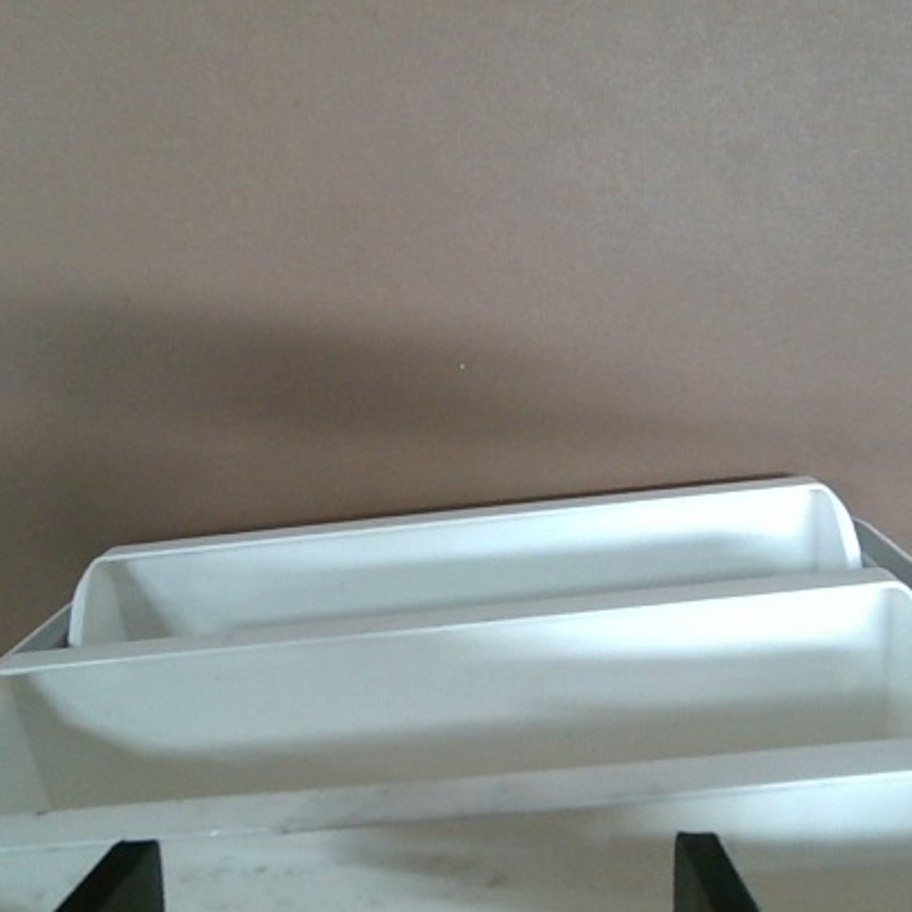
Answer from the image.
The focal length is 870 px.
<question>how much distance between gripper fingers and the drawer at (423,866)
Use mm.</question>
<answer>around 11 mm</answer>
